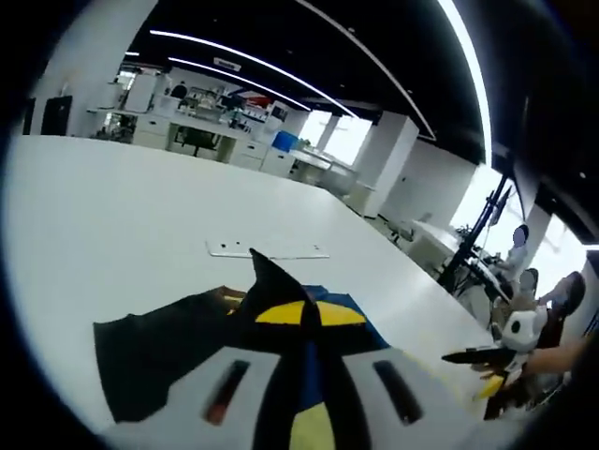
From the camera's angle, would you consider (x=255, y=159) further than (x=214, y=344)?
Yes

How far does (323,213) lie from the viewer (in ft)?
2.533

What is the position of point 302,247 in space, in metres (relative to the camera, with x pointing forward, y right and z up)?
(0.460, -0.014, -0.065)

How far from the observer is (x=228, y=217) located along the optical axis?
0.432 metres

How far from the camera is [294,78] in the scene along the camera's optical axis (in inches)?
160.52

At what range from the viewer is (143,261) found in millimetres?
209

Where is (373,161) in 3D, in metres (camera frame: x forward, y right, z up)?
(4.228, 1.494, 1.336)

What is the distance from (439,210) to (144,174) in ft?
17.004

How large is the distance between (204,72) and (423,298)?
7006 mm

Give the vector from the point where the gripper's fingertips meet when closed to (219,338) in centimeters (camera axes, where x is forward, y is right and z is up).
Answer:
(5.0, -9.7, -8.2)

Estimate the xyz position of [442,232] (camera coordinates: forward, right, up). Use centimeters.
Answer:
(278.9, 225.9, -20.3)

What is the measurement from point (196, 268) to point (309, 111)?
21.637ft

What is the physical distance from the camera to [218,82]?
4660mm

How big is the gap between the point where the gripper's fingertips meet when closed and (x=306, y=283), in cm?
23.5

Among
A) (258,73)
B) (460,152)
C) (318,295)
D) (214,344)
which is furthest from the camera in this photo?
(258,73)

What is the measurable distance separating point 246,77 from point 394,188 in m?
5.539

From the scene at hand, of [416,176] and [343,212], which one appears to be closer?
[343,212]

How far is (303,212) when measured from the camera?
26.84 inches

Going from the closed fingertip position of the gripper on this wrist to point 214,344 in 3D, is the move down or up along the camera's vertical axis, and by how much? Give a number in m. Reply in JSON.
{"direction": "down", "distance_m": 0.086}

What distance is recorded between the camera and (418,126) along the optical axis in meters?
3.964

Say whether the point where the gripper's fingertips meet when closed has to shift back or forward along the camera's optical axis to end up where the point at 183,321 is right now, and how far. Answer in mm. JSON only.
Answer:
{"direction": "forward", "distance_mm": 46}

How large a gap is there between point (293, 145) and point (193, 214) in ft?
8.151

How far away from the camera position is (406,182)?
187.29 inches

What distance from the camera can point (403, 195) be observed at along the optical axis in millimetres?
4796

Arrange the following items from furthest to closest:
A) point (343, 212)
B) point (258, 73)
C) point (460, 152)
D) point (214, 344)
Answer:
point (258, 73) > point (460, 152) > point (343, 212) > point (214, 344)

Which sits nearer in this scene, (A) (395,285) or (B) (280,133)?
(A) (395,285)

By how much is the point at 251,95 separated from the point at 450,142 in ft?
20.402
